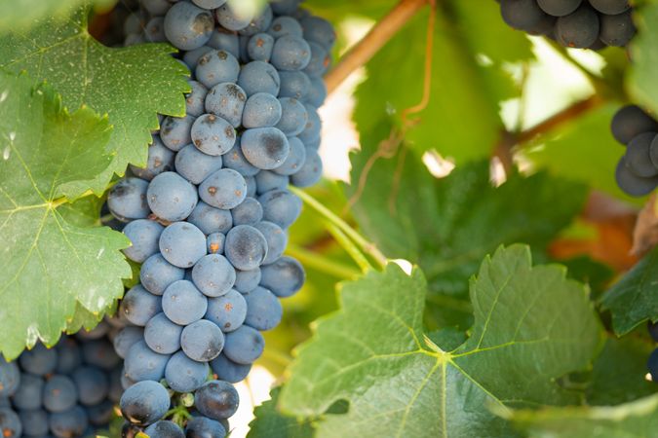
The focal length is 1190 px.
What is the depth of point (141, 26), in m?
0.366
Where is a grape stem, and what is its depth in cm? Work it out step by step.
Pixel: (342, 227)
Endpoints: (290, 187), (385, 263)
Span in pixels = √((385 - 290)² + (263 - 187)²) = 122 px
Actual span ≈ 4.0 cm
Distance from the camera = focal length · actual span / span in pixels = 1190 · 4.0 / 122 = 39.0 cm
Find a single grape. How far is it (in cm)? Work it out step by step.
Pixel: (172, 197)
Endpoints: (151, 182), (191, 211)
Span in pixels = √((191 - 151)² + (211 - 182)²) = 49 px
Actual span ≈ 1.4 cm
Distance from the camera = focal length · actual span / span in pixels = 1190 · 1.4 / 49 = 34.0 cm
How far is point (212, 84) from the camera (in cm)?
35.1
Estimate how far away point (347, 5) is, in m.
0.473
